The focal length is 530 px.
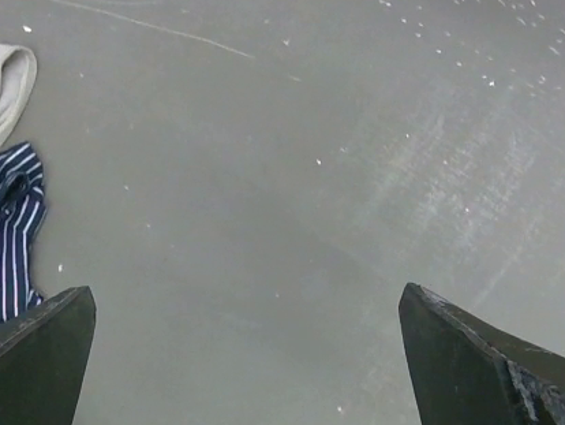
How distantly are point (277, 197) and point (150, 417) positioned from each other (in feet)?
0.485

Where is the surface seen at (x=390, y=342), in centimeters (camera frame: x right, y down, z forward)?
(6.1, 7.3, 30.3)

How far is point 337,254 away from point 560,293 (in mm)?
124

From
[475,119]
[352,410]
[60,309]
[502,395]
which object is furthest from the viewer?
[475,119]

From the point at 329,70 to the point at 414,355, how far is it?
0.228 metres

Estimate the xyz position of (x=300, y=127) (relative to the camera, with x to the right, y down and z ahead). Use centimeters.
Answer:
(1.1, -5.1, 32.5)

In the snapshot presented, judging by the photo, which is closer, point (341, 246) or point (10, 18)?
point (341, 246)

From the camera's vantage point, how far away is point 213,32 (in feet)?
1.105

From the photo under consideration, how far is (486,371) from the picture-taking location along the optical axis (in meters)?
0.097

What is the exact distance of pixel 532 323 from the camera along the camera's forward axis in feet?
0.995

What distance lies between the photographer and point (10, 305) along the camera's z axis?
0.971 feet

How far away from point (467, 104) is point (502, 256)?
9.1 centimetres

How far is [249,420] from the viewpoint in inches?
11.71

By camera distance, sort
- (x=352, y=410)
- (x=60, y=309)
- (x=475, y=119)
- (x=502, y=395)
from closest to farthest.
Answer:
(x=502, y=395), (x=60, y=309), (x=352, y=410), (x=475, y=119)

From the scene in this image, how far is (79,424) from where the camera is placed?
0.298 m

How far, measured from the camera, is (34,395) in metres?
0.104

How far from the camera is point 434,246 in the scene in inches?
12.26

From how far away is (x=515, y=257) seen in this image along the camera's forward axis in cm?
30.9

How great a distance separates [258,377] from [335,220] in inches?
3.96

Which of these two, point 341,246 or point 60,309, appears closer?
point 60,309

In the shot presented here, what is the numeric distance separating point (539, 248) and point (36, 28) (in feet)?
1.111

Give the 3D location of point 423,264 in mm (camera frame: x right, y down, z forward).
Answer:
(80, 30, 310)
